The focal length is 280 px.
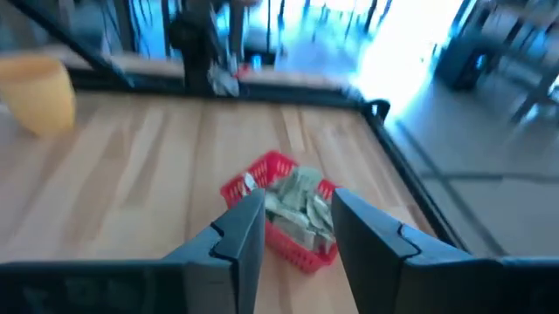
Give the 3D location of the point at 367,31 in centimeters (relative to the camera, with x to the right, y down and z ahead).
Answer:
(128.6, -178.1, 406.6)

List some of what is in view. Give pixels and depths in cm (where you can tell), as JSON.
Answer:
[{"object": "packets", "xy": [298, 209], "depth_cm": 33.9}, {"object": "basket", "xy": [253, 178]}]

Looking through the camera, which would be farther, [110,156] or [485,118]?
[485,118]

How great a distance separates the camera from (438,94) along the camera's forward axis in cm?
293.8

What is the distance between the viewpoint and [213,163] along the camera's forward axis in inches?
17.75

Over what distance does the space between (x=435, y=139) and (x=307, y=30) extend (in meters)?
2.320

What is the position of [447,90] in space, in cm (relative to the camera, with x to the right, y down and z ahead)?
(184.8, -71.2, 307.0)

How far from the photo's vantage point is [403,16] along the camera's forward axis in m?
3.911

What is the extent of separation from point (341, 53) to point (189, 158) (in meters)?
3.210

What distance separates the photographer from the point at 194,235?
0.349 metres

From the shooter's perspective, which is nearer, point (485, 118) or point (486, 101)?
point (485, 118)

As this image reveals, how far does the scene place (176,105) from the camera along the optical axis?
56.2 cm

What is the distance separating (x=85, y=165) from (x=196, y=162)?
155 millimetres

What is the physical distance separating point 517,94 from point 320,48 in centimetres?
212.0

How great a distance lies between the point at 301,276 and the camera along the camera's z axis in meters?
0.329

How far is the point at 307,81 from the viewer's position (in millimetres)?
697

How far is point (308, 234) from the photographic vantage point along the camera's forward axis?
309mm

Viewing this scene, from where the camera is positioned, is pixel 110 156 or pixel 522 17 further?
pixel 522 17
